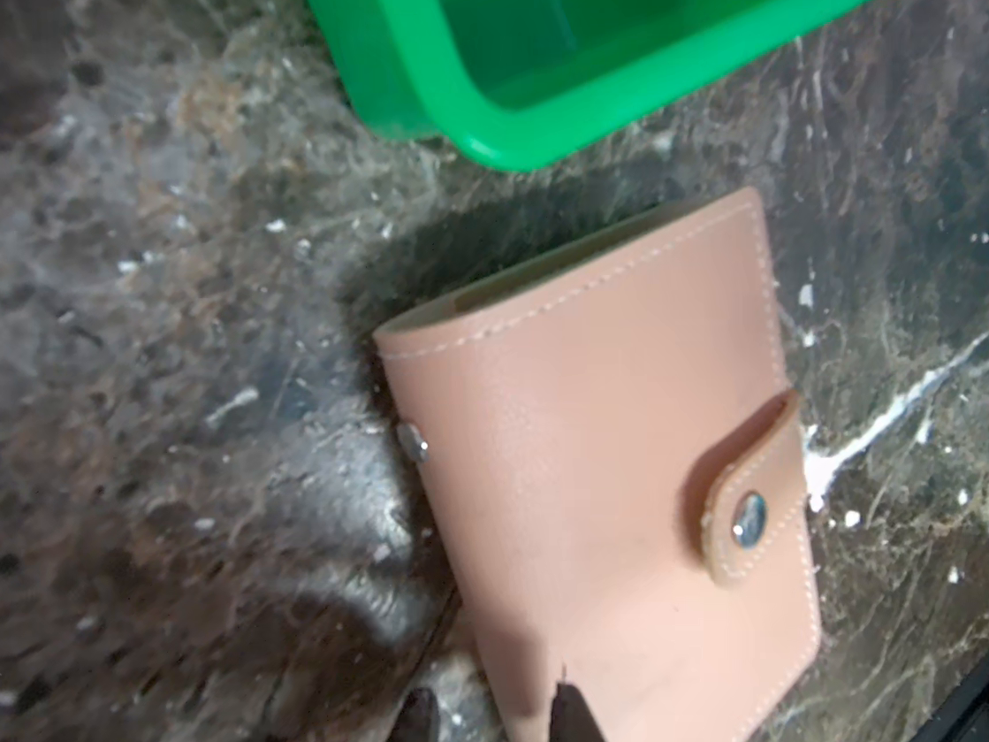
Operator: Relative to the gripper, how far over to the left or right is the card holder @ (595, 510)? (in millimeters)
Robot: right 19
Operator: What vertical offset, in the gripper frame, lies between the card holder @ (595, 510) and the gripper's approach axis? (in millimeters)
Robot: up 25
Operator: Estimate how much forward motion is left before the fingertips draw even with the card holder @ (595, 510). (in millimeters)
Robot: 18
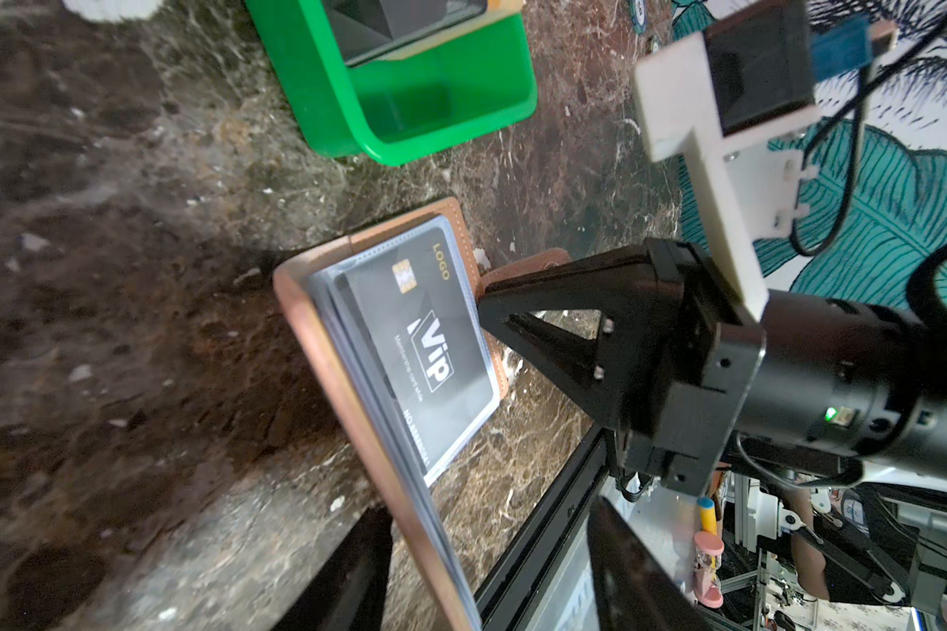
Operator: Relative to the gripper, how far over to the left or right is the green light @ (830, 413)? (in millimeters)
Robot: right 121
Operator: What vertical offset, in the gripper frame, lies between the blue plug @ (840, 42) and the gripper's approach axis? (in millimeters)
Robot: up 106
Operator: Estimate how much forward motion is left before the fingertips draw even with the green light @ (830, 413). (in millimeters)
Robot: 34
